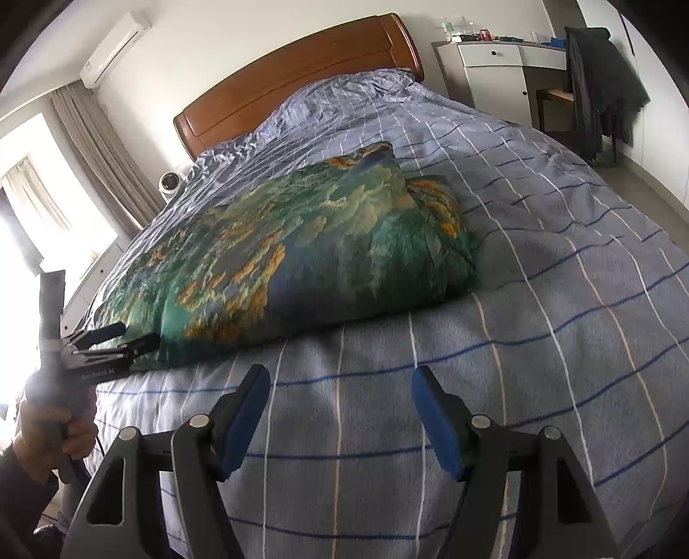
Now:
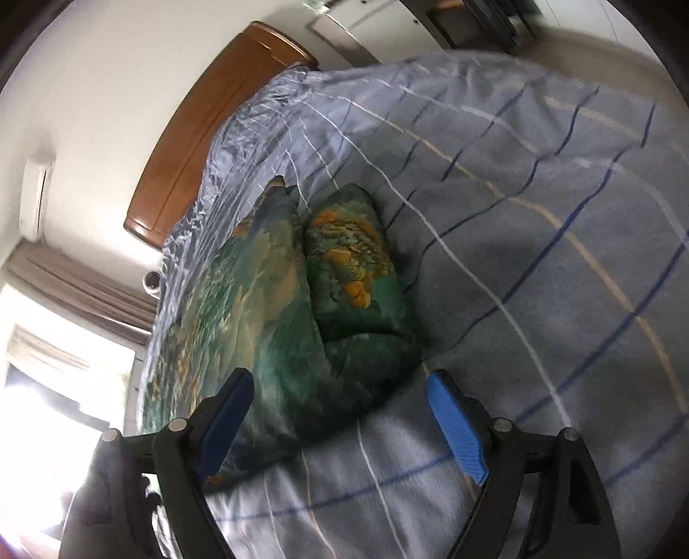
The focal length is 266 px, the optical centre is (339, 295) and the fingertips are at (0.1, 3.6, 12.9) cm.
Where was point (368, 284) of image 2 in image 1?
[456, 228]
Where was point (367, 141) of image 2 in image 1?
[459, 159]
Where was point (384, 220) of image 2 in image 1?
[463, 208]
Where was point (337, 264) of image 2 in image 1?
[436, 209]
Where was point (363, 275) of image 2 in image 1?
[453, 223]
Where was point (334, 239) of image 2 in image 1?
[434, 197]
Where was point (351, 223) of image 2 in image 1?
[446, 195]
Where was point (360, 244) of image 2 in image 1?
[452, 208]
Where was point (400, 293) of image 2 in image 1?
[469, 247]
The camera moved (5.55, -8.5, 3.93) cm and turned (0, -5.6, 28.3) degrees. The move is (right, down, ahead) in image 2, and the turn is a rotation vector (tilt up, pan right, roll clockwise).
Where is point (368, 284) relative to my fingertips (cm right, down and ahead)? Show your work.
In image 1: (456, 228)
Lens distortion: too large to triangulate
Estimated depth ≈ 13.8 cm
Right of the camera = (x − centre x) × depth / focal length = (368 − 339) × 13.8 / 266 = 1.5 cm
Down from the camera = (y − centre y) × depth / focal length = (284 − 295) × 13.8 / 266 = -0.6 cm
Offset = (right, down, depth) − fingertips = (1.5, -0.6, 13.8) − (0.1, 3.6, 12.9) = (1.4, -4.2, 0.9) cm
Between the fingers? no
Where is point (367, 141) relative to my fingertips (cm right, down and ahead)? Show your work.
In image 1: (459, 159)
Lens distortion: too large to triangulate
Estimated depth ≈ 24.6 cm
Right of the camera ≈ 2.9 cm
Down from the camera ≈ -16.4 cm
Offset = (right, down, depth) − fingertips = (2.9, -16.4, 24.6) − (0.1, 3.6, 12.9) = (2.8, -20.0, 11.7) cm
Between the fingers? no
